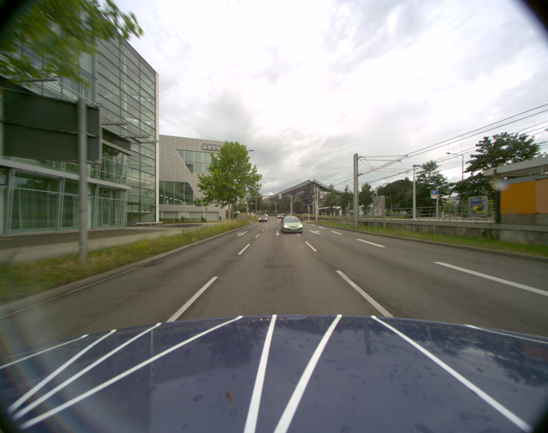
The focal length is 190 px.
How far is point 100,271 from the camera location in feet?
18.4

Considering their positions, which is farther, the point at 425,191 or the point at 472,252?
the point at 425,191

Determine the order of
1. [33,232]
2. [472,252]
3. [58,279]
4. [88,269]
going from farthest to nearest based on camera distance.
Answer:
[33,232], [472,252], [88,269], [58,279]

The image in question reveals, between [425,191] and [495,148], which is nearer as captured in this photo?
[495,148]

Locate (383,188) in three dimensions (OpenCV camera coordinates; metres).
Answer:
(29.63, -8.35, 52.62)

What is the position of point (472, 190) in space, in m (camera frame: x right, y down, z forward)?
(28.94, -4.13, 28.24)

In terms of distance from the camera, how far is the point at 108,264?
604cm

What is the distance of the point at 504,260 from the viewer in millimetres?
6544

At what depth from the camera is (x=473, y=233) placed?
9892 millimetres

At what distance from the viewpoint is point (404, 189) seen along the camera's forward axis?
4646 centimetres

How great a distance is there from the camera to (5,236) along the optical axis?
36.8 ft

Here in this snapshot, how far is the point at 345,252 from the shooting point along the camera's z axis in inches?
338

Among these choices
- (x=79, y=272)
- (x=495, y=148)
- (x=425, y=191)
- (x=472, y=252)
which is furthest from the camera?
(x=425, y=191)

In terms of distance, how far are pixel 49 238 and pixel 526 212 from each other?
2383 centimetres

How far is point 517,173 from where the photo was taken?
8.20 m

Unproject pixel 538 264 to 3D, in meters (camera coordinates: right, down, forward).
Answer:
(7.99, 1.39, 5.83)

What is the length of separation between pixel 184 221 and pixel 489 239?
127 ft

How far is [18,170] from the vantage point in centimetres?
1141

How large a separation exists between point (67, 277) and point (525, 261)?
13.3 metres

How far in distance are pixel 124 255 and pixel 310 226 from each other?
20.9 m

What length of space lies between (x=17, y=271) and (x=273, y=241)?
399 inches

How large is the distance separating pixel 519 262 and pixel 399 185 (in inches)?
1926

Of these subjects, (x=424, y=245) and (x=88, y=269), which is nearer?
(x=88, y=269)
